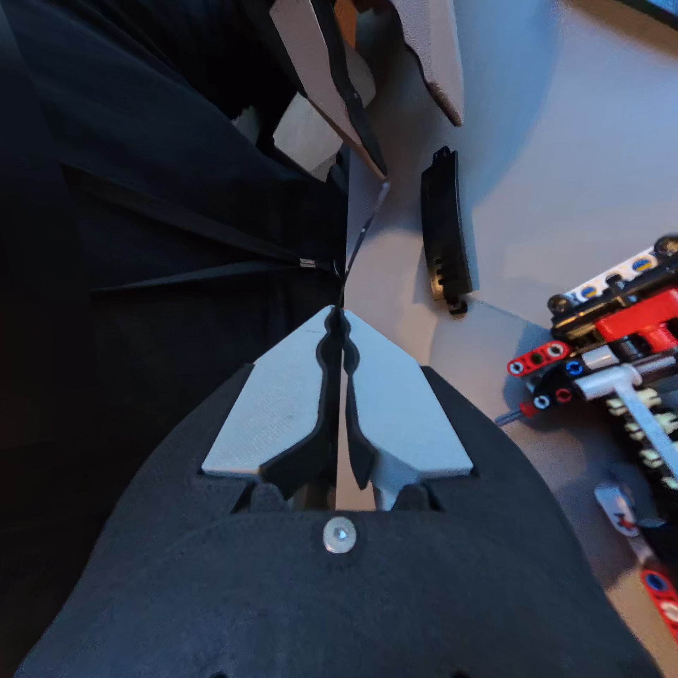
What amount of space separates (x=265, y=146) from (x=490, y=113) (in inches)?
14.91

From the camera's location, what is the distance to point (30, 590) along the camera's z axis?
0.185 metres

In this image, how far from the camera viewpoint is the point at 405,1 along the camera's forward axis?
0.124m

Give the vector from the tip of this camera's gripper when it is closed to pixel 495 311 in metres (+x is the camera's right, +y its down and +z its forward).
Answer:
(0.087, -0.001, 0.004)

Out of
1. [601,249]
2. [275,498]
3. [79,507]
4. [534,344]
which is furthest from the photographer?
[79,507]

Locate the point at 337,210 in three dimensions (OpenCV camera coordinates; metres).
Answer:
(-0.002, -0.139, 0.309)

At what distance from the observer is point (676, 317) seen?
0.296 ft

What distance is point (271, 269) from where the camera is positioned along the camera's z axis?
0.264m

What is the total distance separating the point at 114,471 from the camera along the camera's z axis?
8.29 inches

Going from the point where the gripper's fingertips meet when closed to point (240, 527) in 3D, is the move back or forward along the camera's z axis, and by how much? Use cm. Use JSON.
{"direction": "back", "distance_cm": 10.2}

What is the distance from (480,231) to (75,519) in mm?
325

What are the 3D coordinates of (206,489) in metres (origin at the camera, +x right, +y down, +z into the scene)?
(-0.028, 0.032, 0.060)

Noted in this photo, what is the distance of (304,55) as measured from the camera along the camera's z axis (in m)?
0.157

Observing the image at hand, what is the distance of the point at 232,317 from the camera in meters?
0.260

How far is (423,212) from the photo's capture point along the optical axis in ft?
0.582

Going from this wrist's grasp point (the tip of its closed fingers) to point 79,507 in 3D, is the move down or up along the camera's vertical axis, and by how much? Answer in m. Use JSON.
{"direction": "down", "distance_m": 0.132}

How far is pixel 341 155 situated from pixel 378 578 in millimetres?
487

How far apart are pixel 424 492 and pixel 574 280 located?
0.420 ft

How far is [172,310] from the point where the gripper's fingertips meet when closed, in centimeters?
15.4

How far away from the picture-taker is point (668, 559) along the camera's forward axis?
7.4 cm

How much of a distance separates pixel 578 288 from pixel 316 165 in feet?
5.516

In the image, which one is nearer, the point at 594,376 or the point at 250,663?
the point at 250,663

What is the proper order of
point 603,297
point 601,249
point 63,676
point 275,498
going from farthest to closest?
1. point 601,249
2. point 603,297
3. point 275,498
4. point 63,676

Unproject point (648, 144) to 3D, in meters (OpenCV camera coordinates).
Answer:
(0.121, -0.076, 0.111)

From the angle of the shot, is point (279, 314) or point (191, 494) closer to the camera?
point (191, 494)

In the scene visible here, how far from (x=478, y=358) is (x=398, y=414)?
0.108 m

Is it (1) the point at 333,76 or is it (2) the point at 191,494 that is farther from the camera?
(1) the point at 333,76
